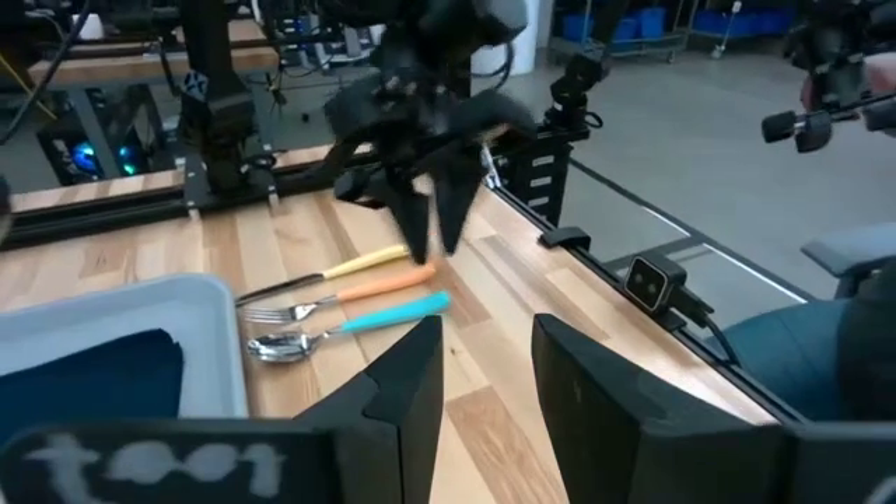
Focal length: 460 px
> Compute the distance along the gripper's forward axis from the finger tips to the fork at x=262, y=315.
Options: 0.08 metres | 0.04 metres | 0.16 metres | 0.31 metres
0.31 metres
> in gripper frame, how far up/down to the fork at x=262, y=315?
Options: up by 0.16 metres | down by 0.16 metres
down by 0.16 metres
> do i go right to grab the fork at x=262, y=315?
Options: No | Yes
No
